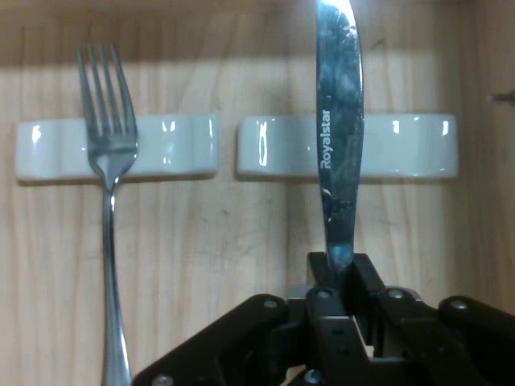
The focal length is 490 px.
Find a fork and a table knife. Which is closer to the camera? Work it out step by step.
Fork: pixel (109, 200), depth ≈ 27.2 cm
Table knife: pixel (339, 153), depth ≈ 16.8 cm
Compare the depths: 16.8 < 27.2
Closer to the camera: table knife
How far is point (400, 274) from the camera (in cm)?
25.8
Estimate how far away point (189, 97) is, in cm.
27.9
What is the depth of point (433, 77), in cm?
26.9
